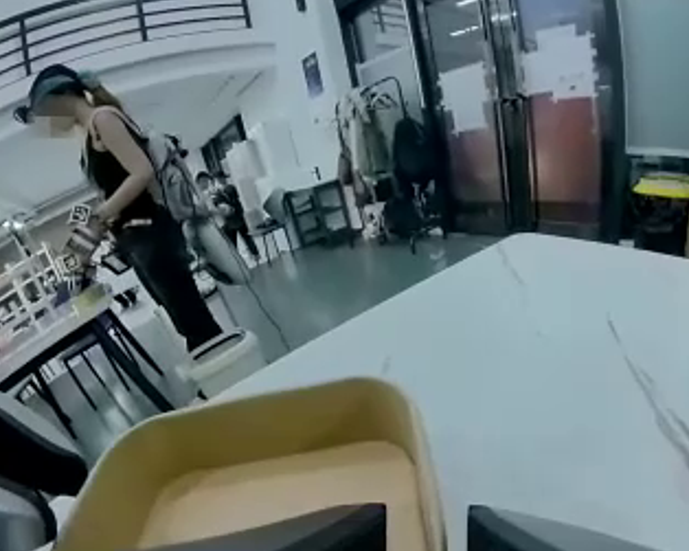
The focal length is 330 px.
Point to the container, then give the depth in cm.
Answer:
(255, 481), 14.9 cm

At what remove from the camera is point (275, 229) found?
168.33 inches

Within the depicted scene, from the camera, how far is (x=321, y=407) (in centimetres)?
14.7

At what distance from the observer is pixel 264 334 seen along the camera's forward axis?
2384 mm

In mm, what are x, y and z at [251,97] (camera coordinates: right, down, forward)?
(-1388, -2537, 4740)

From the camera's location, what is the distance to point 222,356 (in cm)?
125.3

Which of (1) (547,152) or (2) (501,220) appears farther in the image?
(2) (501,220)

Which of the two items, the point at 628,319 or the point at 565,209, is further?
the point at 565,209

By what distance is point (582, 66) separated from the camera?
1857 mm

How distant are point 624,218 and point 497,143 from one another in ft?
4.034

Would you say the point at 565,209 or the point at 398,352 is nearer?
the point at 398,352

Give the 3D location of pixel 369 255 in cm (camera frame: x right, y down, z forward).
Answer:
(24.5, -19.9, 333.7)

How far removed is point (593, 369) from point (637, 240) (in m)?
2.244

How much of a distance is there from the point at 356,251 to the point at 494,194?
152.7cm

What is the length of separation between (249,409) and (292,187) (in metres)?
4.481

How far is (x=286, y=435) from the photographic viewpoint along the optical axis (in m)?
0.152

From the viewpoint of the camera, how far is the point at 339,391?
0.145 metres

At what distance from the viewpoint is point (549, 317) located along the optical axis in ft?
0.765
